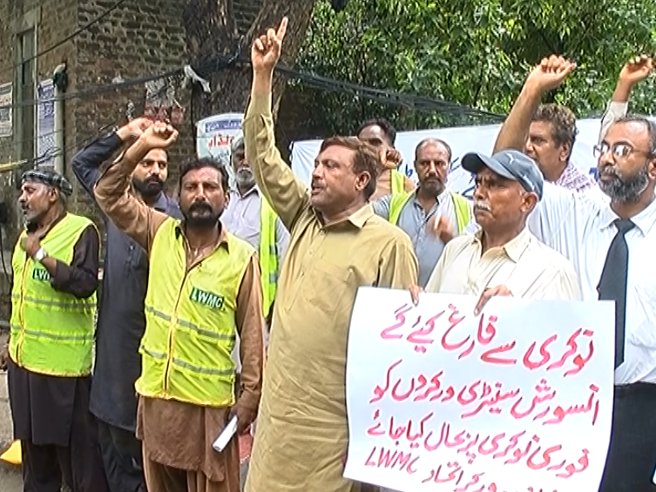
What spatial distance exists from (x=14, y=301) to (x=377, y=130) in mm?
2092

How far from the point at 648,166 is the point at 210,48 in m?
4.46

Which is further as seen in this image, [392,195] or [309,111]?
[309,111]

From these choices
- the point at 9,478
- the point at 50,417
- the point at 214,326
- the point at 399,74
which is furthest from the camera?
the point at 399,74

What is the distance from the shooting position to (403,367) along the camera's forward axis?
263 centimetres

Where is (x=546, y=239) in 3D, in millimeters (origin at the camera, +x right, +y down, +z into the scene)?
(796, -25, 3054)

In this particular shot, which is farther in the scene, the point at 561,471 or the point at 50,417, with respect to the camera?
the point at 50,417

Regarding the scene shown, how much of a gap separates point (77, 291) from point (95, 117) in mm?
6597

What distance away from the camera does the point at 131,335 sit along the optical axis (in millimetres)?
3948

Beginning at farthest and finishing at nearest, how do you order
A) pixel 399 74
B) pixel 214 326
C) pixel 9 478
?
pixel 399 74 → pixel 9 478 → pixel 214 326

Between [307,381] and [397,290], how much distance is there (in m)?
0.44

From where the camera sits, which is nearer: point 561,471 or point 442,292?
point 561,471

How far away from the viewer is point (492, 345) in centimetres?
250

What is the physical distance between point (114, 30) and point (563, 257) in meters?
8.73

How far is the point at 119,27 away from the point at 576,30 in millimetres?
5494

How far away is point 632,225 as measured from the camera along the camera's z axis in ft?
8.91

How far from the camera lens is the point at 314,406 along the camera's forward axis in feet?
9.16

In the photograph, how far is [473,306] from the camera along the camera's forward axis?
2531mm

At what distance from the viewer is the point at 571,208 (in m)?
2.99

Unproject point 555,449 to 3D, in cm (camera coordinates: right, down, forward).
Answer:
(64, 58, 237)

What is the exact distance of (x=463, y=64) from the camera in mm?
8982

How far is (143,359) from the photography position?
3.51m

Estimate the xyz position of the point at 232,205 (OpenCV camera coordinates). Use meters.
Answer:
(-0.56, -0.24, 4.91)
